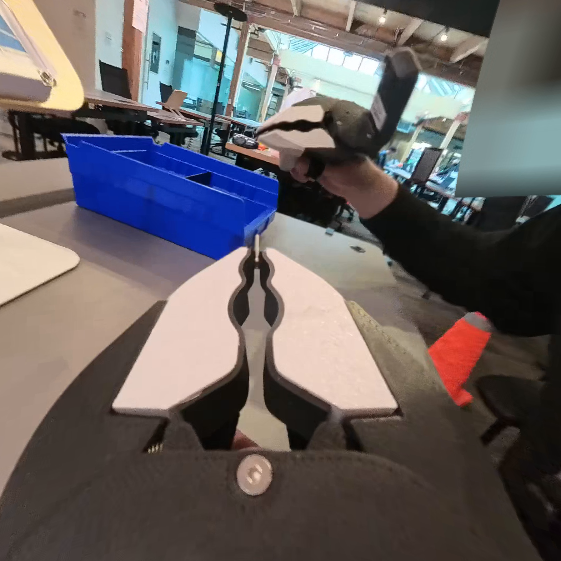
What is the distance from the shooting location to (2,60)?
0.21 meters

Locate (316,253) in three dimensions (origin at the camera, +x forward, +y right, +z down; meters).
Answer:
(0.573, 0.067, -0.056)

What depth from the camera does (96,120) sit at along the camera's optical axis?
9.155 ft

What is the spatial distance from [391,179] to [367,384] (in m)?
0.43

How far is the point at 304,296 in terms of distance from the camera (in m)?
0.10

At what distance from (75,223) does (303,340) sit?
43.9cm

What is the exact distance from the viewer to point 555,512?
226 millimetres

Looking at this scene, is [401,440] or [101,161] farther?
[101,161]

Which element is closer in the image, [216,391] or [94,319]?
[216,391]

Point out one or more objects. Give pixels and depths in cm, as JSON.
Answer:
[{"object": "smooth grey table", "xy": [25, 358], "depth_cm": 20.0}, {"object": "glossy blue plastic bin", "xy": [173, 191], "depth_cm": 37.5}]

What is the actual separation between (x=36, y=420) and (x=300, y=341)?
19.6 centimetres

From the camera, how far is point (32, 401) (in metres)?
0.18

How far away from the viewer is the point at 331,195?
2071 millimetres

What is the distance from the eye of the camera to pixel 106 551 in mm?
40

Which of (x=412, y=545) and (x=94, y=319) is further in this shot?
(x=94, y=319)

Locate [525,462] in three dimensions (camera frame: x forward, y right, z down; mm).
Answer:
(272, 209, 156)

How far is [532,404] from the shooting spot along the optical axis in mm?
371
